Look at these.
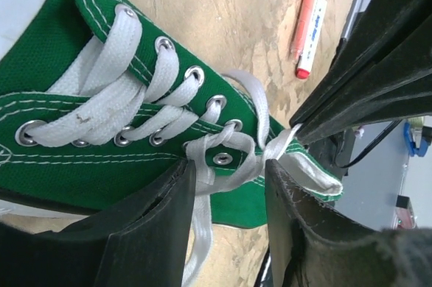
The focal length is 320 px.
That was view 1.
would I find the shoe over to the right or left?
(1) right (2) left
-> (2)
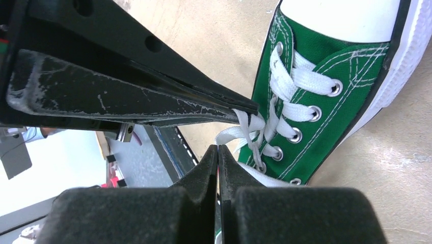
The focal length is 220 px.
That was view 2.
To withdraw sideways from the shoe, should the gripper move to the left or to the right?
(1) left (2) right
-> (1)
